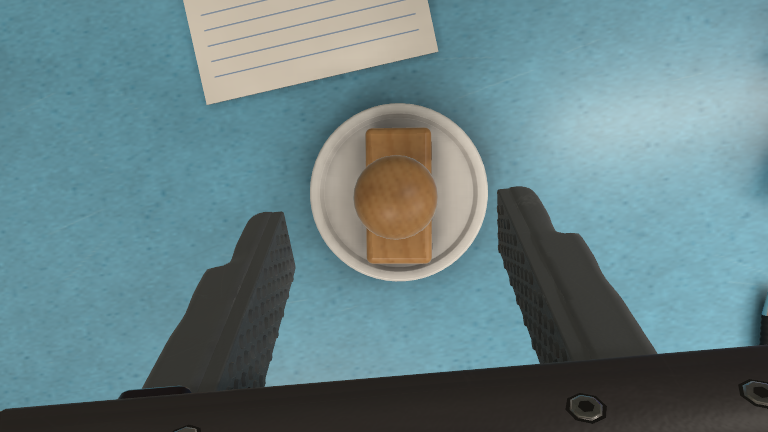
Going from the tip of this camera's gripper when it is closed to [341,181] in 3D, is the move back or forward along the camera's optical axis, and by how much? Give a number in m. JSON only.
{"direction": "forward", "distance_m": 0.107}

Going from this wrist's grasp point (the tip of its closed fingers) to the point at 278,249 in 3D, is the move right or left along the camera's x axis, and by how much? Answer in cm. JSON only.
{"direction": "left", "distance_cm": 3.1}

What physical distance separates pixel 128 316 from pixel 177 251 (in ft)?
0.15

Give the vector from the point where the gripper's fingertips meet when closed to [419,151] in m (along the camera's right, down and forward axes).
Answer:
(0.013, -0.033, 0.086)

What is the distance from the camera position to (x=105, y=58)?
0.30 meters

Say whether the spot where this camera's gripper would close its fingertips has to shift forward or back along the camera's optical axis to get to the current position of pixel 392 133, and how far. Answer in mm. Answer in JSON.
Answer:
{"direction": "forward", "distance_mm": 86}

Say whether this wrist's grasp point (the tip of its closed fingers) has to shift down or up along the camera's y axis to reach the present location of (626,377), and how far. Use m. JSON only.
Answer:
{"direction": "down", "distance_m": 0.017}

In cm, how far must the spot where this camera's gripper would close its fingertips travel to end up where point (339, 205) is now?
11.1

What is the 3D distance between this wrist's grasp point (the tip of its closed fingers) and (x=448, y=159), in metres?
0.11

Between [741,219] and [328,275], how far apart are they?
0.22 meters

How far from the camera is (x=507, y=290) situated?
0.978ft

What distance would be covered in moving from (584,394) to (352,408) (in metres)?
0.03

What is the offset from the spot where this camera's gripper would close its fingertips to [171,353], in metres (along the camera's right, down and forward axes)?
(-0.043, 0.022, -0.057)

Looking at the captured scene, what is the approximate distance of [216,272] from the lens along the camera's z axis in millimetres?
132

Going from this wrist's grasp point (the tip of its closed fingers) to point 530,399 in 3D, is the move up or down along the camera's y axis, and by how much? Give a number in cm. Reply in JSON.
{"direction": "down", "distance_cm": 1.9}

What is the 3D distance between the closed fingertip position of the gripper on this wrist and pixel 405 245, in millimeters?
89

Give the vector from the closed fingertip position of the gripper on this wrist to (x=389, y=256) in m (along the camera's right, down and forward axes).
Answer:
(0.000, 0.014, 0.089)

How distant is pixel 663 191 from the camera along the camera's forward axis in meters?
0.29

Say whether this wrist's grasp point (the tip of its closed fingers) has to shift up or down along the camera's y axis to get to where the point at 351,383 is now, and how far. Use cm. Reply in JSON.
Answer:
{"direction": "down", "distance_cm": 1.9}

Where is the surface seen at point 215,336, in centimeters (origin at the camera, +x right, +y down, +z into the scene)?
(-3.3, 2.4, 10.9)
